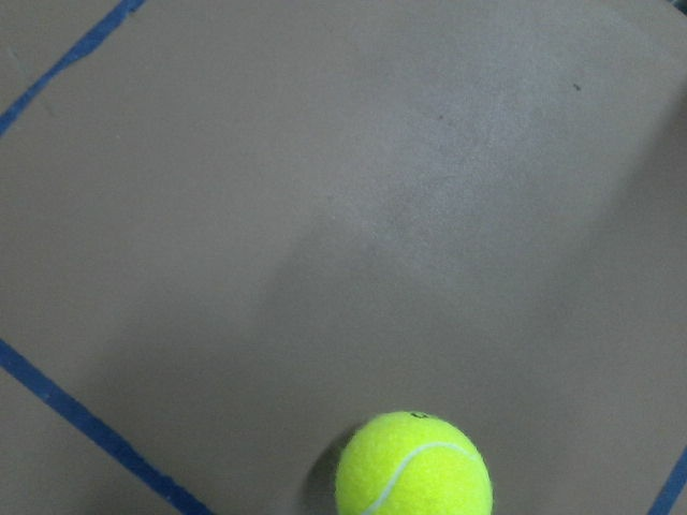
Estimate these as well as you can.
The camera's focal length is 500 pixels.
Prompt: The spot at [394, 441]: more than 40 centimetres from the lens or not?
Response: No

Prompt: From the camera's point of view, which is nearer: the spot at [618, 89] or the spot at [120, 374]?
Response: The spot at [120, 374]

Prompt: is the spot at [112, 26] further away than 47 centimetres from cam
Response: No

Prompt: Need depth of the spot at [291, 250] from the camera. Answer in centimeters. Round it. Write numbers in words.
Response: Twenty-seven centimetres

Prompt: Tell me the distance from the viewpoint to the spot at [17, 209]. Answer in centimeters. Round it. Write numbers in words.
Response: Twenty-six centimetres

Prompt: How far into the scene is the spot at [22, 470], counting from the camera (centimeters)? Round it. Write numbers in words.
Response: Twenty-four centimetres

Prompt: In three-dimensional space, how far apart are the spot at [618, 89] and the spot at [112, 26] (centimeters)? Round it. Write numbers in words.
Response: Thirty centimetres

